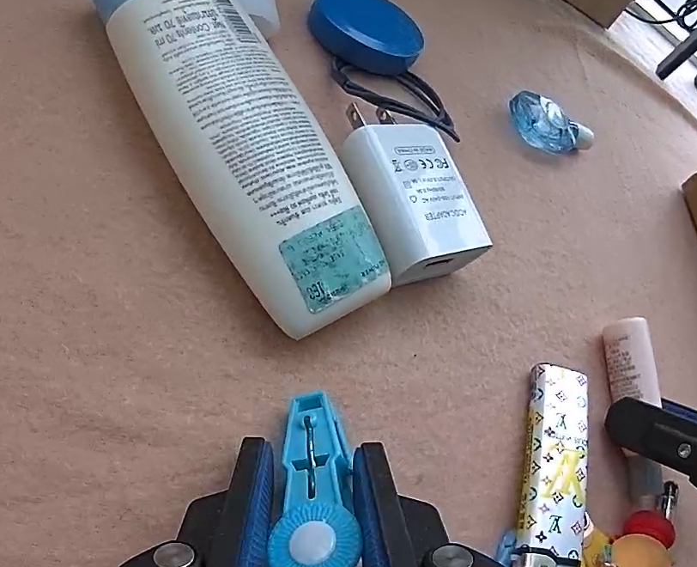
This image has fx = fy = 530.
depth reading for the surface at (475, 381) (metres): 0.164
viewer distance to the charger at (417, 211) (metres): 0.150
the surface at (390, 372) camera distance (metres): 0.151
distance camera to the surface at (403, 473) (metres): 0.140
line length the surface at (403, 473) to the charger at (417, 211) (metres): 0.074
the surface at (630, 527) range from camera (metres): 0.166
distance from camera to the surface at (380, 294) (metres): 0.145
